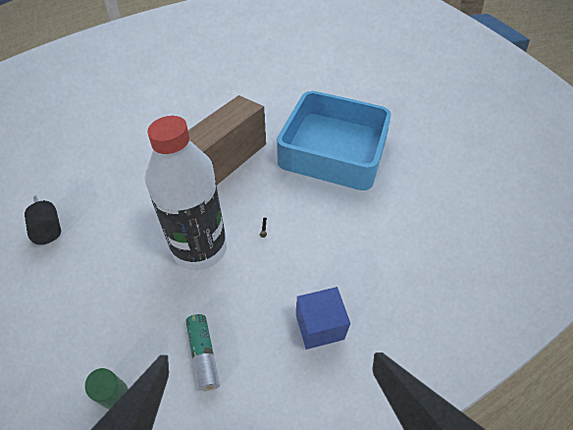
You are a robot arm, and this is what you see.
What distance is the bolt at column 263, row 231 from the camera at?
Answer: approximately 41.1 cm
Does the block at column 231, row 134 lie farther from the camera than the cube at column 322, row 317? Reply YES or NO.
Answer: YES
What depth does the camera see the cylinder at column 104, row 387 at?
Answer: approximately 28.0 cm
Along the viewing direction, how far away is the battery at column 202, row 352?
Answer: approximately 31.5 cm
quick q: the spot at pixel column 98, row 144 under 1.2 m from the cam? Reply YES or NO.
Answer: YES
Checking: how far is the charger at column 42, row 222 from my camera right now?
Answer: approximately 37.8 cm
